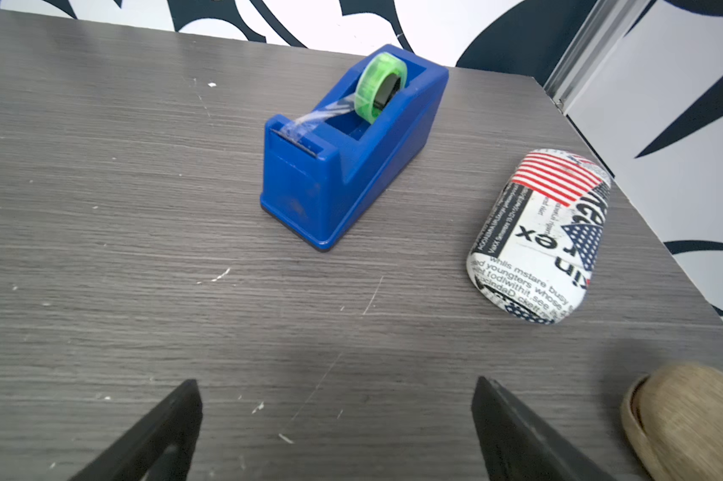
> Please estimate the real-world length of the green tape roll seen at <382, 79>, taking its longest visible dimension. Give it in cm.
I'd say 4.5 cm.
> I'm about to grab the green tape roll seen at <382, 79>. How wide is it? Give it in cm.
Looks like 2.5 cm.
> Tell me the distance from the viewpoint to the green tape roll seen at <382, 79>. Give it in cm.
That's 18.8 cm.
